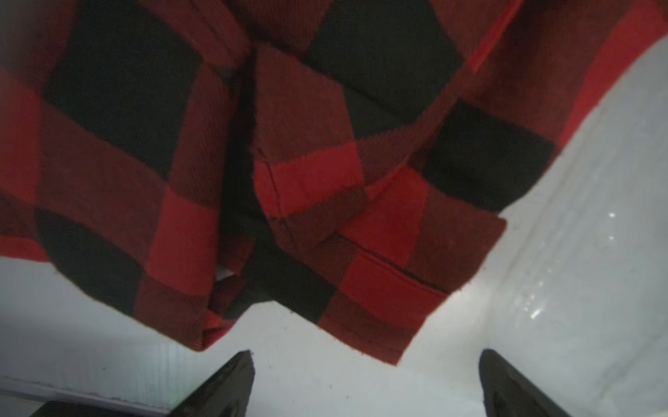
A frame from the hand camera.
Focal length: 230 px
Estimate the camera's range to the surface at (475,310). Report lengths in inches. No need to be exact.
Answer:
6in.
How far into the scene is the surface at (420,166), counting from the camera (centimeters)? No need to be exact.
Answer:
9cm.
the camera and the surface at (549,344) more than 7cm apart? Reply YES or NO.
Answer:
YES.
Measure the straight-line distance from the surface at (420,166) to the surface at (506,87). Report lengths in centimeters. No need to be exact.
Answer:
4cm.
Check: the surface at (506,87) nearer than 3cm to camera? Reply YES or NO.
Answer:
NO.
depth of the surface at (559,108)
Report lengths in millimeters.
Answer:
77mm.
